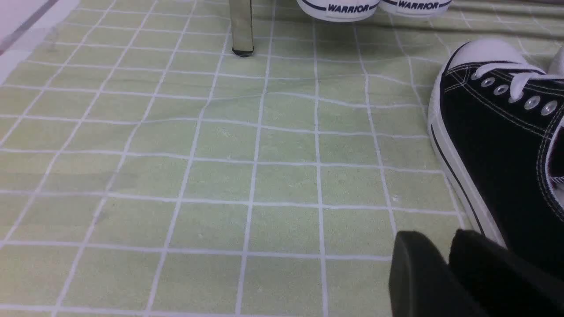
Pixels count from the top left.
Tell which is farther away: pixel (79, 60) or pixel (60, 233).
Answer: pixel (79, 60)
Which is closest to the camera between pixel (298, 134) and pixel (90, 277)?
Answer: pixel (90, 277)
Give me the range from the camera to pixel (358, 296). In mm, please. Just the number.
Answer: 214
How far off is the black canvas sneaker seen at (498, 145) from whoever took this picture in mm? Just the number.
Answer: 247
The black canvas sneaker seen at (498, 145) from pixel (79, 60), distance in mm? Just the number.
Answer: 348
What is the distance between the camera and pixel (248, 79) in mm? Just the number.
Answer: 354
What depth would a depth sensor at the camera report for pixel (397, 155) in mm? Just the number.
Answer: 294
